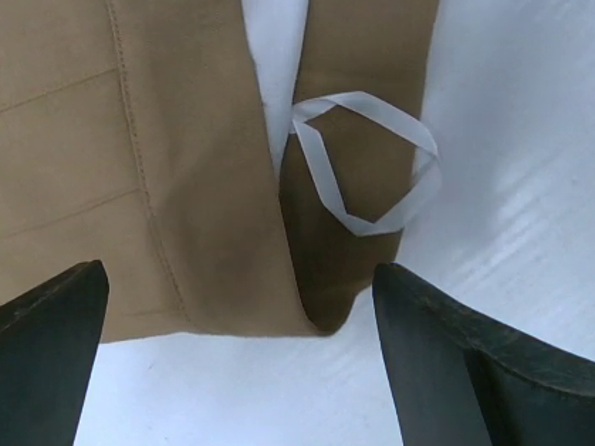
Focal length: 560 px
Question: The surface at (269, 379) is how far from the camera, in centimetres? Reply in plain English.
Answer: Relative to the camera, the surface at (269, 379) sits at a depth of 21.5cm.

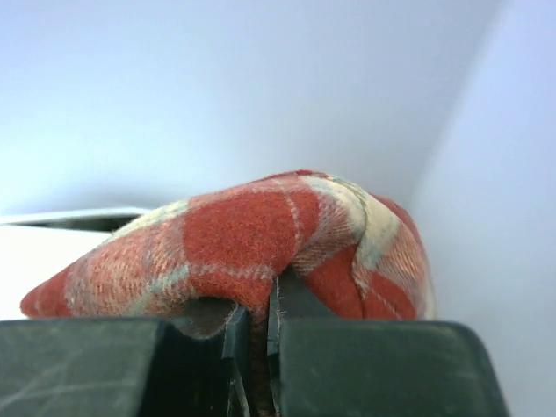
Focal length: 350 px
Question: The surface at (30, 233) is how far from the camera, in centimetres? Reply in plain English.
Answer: Relative to the camera, the surface at (30, 233) sits at a depth of 71.7cm.

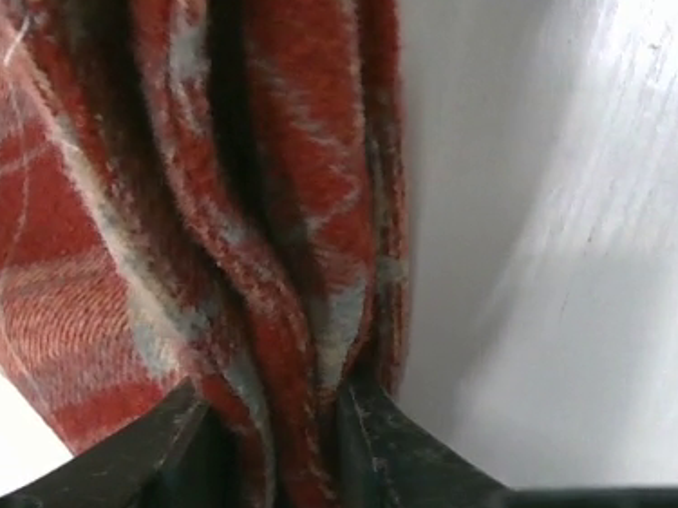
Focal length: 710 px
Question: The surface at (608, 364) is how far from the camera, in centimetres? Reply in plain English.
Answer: Relative to the camera, the surface at (608, 364) sits at a depth of 14.1cm.

